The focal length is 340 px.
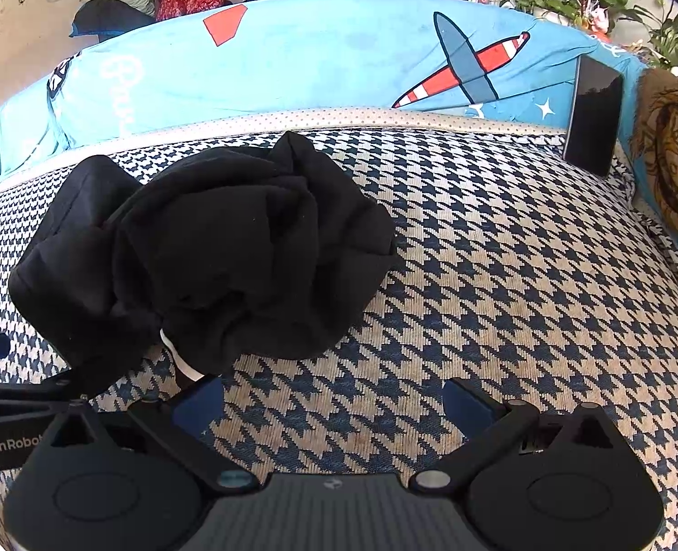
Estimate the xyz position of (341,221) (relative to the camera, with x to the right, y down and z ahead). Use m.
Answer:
(0.001, -0.034, 0.216)

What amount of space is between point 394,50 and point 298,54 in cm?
12.0

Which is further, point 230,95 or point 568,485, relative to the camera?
point 230,95

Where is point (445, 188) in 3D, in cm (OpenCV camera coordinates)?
(9.8, -8.0, 29.4)

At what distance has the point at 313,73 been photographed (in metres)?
0.373

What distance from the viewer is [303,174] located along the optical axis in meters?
0.238

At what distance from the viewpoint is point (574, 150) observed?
13.77 inches

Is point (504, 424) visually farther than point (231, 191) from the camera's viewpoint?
No

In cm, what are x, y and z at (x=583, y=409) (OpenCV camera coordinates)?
(7.1, 3.7, 7.3)

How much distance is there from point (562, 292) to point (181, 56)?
0.521m

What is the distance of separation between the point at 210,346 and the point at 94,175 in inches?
6.46

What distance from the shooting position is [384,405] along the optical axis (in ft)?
0.589

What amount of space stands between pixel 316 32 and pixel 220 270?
35.6 cm

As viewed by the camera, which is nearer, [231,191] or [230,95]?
[231,191]

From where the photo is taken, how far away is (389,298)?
22.5 centimetres

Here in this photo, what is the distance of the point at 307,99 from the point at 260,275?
1.061 ft

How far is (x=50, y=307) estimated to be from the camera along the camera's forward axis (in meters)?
0.163

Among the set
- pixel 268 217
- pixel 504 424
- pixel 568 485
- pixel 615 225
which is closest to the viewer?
pixel 568 485

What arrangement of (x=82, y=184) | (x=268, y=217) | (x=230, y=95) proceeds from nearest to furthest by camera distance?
(x=268, y=217) < (x=82, y=184) < (x=230, y=95)

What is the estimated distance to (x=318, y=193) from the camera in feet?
0.747

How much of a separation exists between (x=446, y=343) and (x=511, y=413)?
0.401ft

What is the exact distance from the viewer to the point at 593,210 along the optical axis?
0.276 m

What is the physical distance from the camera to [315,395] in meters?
0.187
